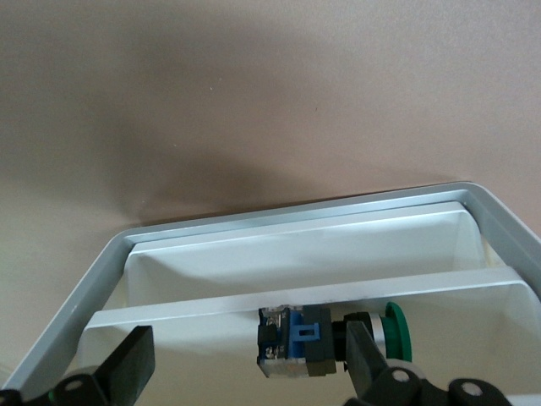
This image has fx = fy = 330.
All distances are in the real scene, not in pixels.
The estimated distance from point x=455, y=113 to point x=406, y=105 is 3 centimeters.
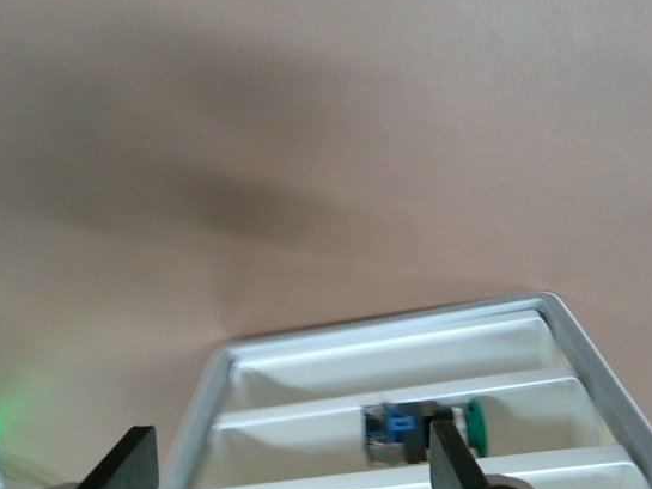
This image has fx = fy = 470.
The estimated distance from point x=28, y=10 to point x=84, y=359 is 30 centimeters.
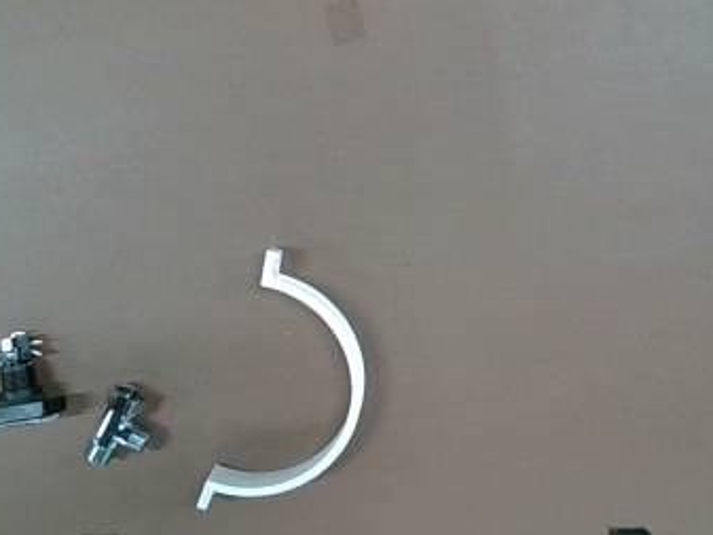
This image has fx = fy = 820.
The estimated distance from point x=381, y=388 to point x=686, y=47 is 32 centimeters.
